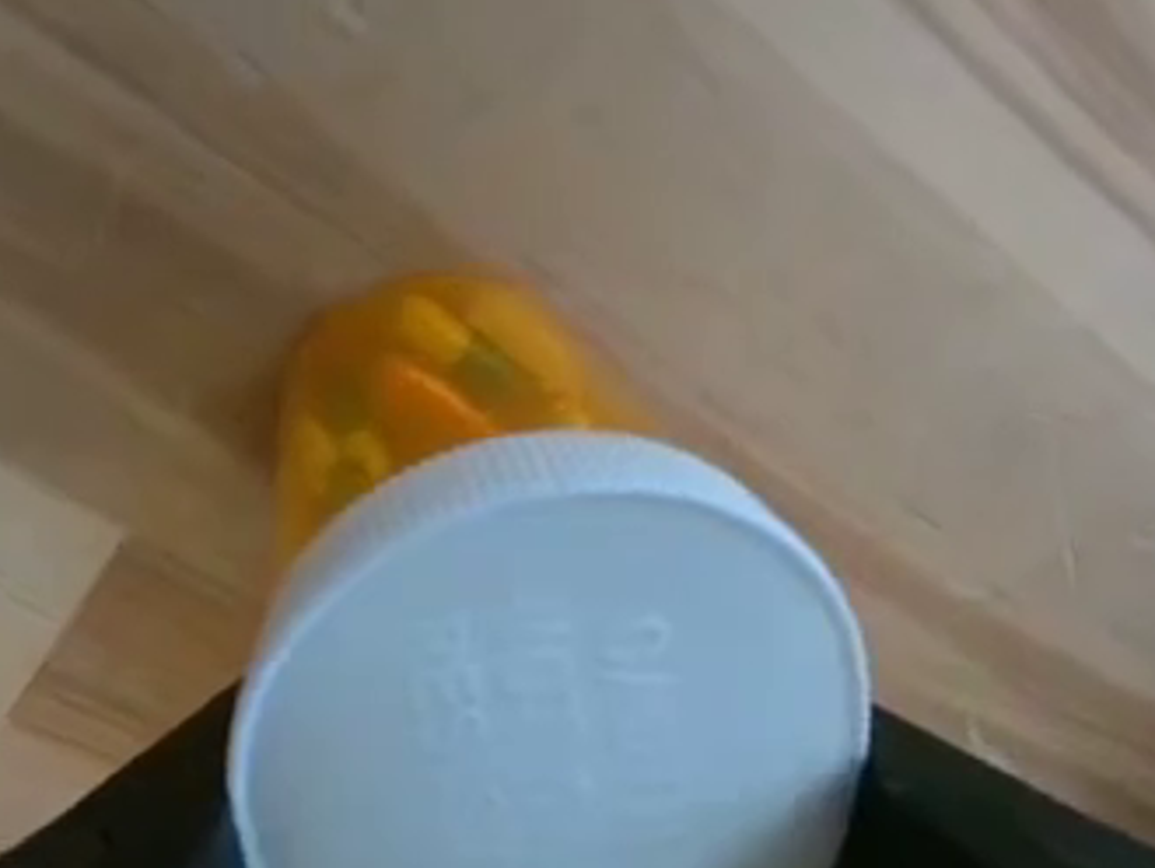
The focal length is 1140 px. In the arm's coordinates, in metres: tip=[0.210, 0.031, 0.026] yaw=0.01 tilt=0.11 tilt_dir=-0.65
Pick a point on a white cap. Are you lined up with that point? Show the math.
White cap: at (554, 719)
Spot straight below the gripper: (539, 702)
Error right in the image ≈ -0.004 m
Error up in the image ≈ 0.017 m
Image right, in the arm's axes = (cos(yaw), sin(yaw)) = (cos(0.01), sin(0.01)) = (1.000, 0.010)
Image up, in the arm's axes = (-sin(yaw), cos(yaw)) = (-0.010, 1.000)
Move = error right · image right + error up · image up = -0.004 · (1.000, 0.010) + 0.017 · (-0.010, 1.000) = (-0.004, 0.017) m
New position = tip + move = (0.210, 0.031) + (-0.004, 0.017) = (0.206, 0.048) m
Length of the move = √((-0.004)² + 0.017²) = 0.017 m
Lined up (within 0.02 m)? 0.017 < 0.02, so yes
